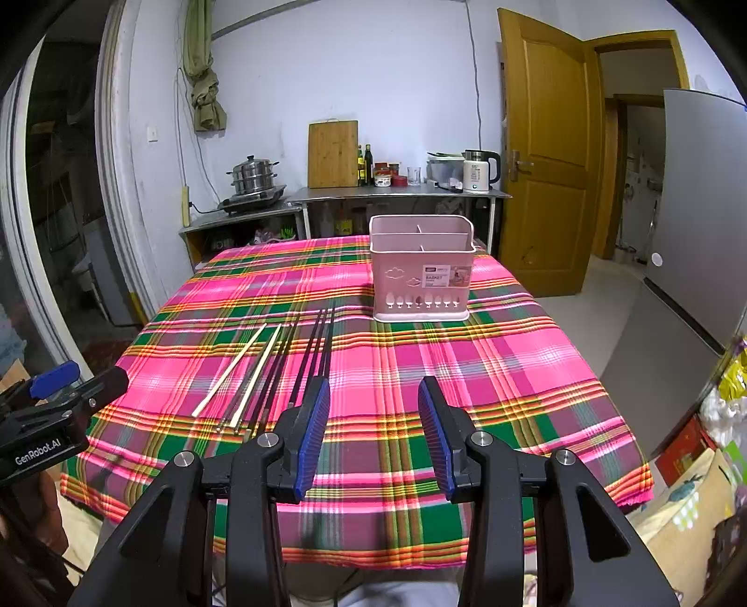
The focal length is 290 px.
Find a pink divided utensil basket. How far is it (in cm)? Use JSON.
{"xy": [421, 256], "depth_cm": 37.8}
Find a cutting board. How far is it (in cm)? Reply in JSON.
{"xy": [333, 142], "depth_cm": 155.3}
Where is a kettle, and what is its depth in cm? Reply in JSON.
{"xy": [478, 179], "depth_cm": 132.0}
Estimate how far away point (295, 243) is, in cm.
81.0
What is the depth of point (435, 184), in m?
1.62
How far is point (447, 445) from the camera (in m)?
0.08
